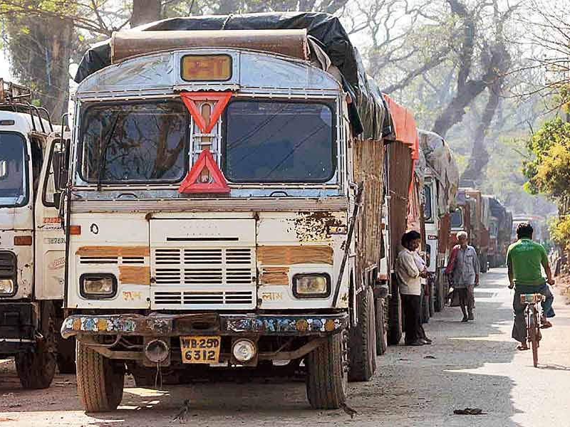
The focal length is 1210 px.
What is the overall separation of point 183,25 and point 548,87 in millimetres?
12333

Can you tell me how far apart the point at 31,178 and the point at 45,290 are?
3.78 ft

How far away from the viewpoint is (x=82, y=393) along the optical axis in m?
10.0

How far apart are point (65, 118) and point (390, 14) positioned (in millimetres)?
47932

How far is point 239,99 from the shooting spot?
975 centimetres

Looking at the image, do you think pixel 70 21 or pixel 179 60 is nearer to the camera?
pixel 179 60

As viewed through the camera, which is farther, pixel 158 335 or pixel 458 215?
pixel 458 215

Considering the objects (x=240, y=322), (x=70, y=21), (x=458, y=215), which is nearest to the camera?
(x=240, y=322)

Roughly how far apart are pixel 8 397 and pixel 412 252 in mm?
6953

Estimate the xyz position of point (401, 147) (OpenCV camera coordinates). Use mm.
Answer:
(1615, -914, 16752)

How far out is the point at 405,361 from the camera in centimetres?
1490

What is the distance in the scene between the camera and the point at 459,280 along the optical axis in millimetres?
22019

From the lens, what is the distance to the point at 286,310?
952 cm

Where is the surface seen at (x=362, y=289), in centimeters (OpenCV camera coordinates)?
(78, 77, 1218)

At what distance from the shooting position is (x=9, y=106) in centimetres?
1261

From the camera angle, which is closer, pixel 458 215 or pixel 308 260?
pixel 308 260

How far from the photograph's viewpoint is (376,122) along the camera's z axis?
12339mm

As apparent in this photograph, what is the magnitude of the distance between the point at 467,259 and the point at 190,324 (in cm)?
1352

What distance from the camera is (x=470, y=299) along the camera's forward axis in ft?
72.8

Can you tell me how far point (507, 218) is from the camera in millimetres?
63409

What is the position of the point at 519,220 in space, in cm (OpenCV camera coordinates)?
(1444, 46, 7441)

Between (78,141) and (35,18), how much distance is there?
62.2 feet

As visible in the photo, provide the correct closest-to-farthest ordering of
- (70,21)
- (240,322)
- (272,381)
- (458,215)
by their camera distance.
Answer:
(240,322) → (272,381) → (70,21) → (458,215)
